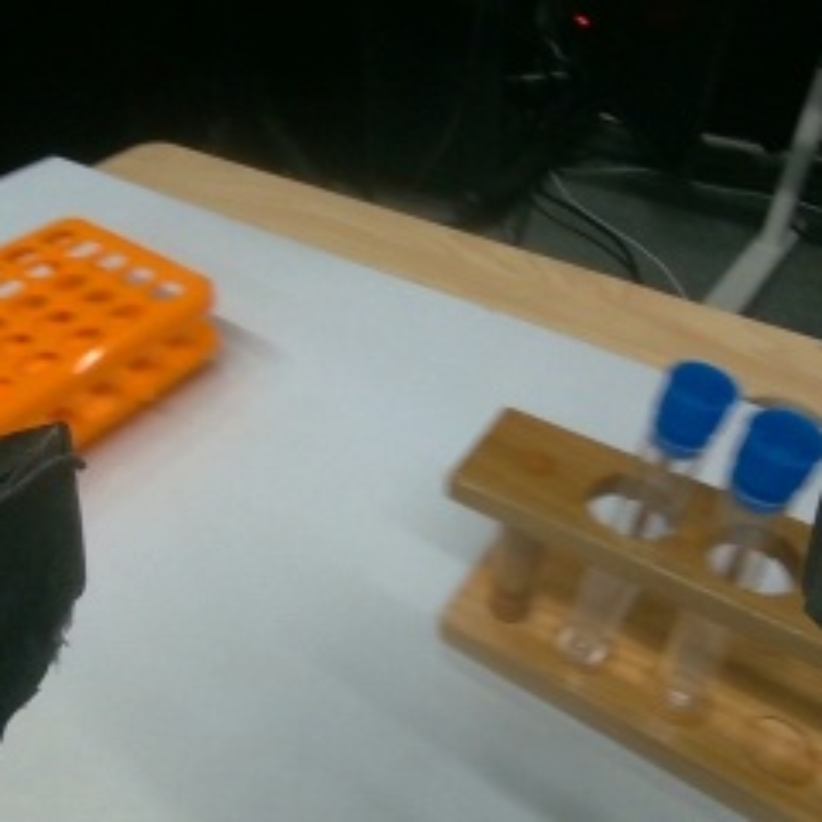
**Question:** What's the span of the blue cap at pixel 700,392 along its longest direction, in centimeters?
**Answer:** About 2.2 centimetres.

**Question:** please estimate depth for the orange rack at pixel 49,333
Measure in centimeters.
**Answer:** About 32.9 centimetres.

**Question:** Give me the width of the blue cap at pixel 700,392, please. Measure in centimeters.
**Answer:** About 1.4 centimetres.

